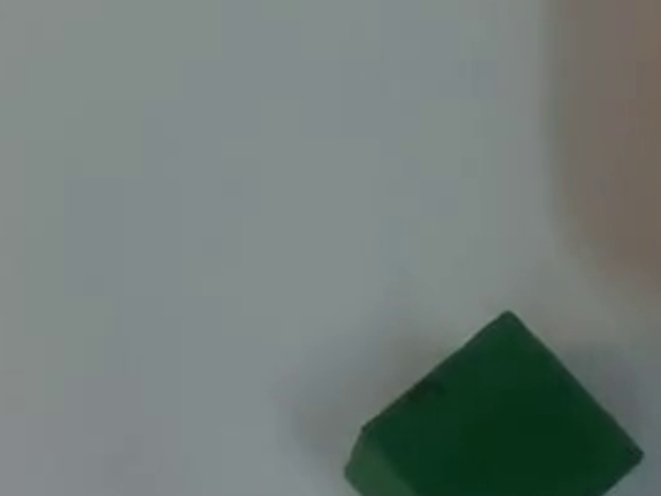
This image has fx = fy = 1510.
nearer of the spot at (228, 176) and the spot at (603, 440): The spot at (603, 440).
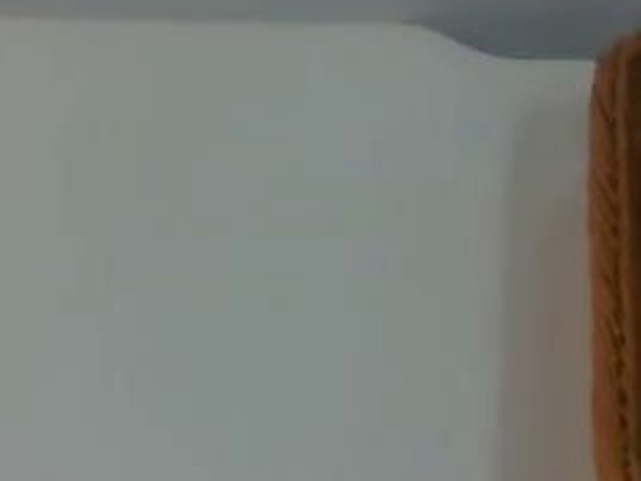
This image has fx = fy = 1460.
nearer of the spot at (285, 362) and the spot at (147, 130): The spot at (285, 362).
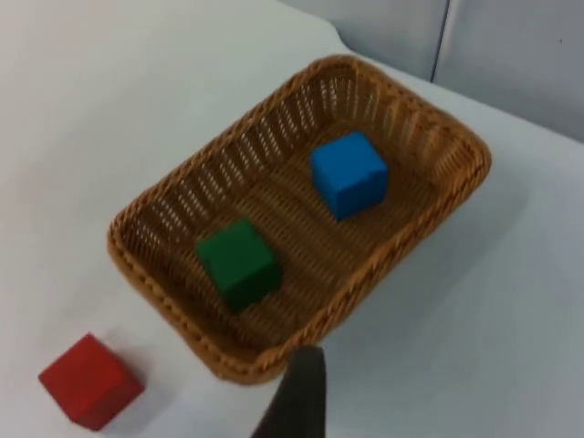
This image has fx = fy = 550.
nearer of the spot at (529, 99) and the spot at (73, 44): The spot at (529, 99).
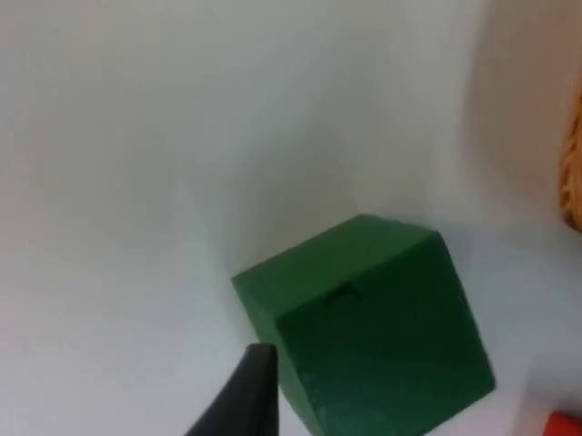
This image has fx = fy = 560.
nearer of the spot at (514, 345) and the spot at (264, 203): The spot at (264, 203).
